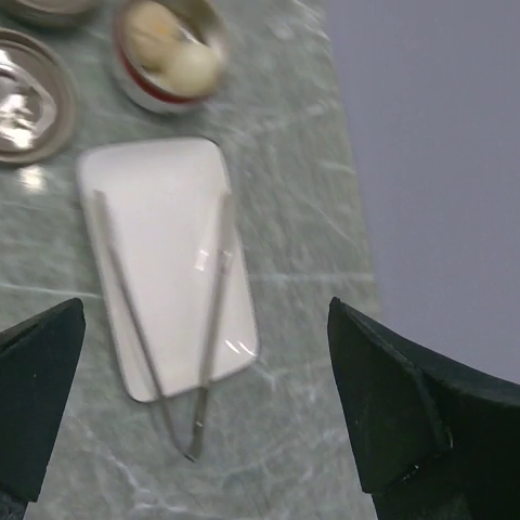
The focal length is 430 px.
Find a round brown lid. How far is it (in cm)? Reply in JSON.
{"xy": [4, 89], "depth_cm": 38.2}
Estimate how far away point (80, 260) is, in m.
0.415
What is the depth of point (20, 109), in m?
0.387
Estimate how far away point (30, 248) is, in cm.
39.5
